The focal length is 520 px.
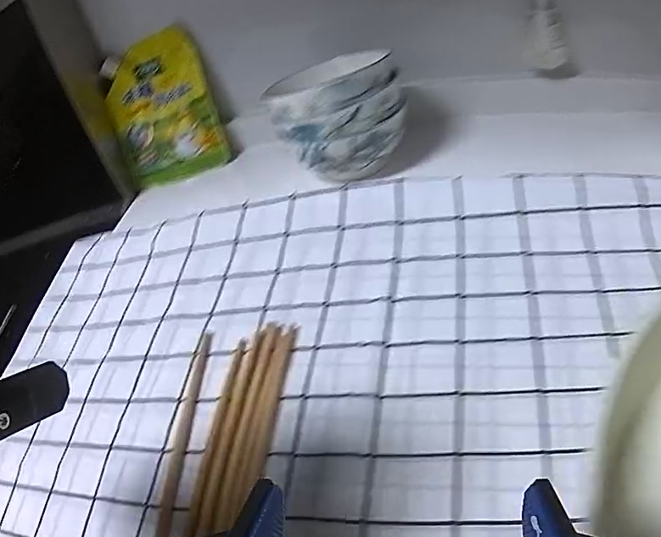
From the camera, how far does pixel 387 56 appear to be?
423mm

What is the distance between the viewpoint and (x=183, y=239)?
0.475 meters

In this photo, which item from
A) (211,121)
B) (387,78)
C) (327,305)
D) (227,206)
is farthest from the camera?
(211,121)

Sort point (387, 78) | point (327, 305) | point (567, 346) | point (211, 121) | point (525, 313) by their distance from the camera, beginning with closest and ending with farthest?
point (567, 346)
point (525, 313)
point (327, 305)
point (387, 78)
point (211, 121)

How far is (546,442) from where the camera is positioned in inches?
9.68

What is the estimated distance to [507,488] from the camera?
23.4cm

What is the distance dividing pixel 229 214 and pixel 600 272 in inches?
12.39

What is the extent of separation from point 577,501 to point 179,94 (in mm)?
550

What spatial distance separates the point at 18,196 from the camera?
1.984ft

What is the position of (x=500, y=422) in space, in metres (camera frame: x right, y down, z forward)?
(0.092, 0.083, 0.263)

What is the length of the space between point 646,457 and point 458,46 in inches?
17.07

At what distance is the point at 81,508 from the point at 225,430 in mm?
120

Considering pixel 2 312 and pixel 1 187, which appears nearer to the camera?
pixel 2 312

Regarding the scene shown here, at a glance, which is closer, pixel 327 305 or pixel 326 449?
pixel 326 449

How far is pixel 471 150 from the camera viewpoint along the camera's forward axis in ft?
1.574

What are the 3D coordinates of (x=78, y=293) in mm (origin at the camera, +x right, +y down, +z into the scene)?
(-251, 15, 478)

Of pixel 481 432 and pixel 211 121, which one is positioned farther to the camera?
pixel 211 121

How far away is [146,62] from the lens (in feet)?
1.793

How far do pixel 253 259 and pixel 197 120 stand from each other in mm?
232

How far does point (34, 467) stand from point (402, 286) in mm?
313

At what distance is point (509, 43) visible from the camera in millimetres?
478

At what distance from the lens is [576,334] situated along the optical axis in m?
0.292

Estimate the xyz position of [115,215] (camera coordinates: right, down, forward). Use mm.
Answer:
(-258, -72, 592)
